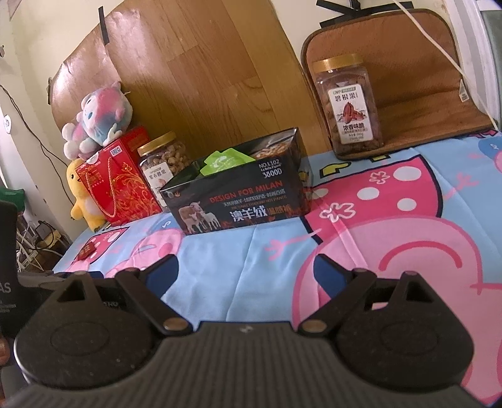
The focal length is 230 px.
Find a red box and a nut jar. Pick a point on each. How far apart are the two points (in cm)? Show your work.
Red box: at (110, 176), depth: about 44.8 cm
Nut jar: at (162, 158), depth: about 42.8 cm
Difference in the image plane: about 13.7 cm
Depth difference = 44.8 - 42.8 = 2.0 cm
Total distance = sqrt(difference in the image plane^2 + depth difference^2) = sqrt(13.7^2 + 2.0^2) = 13.8 cm
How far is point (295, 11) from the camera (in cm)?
33.9
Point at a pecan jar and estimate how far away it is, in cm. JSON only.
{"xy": [342, 80], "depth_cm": 30.6}
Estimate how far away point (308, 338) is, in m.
0.051
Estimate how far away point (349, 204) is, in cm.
25.4
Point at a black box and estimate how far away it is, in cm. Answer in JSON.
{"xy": [267, 189], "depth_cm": 27.0}
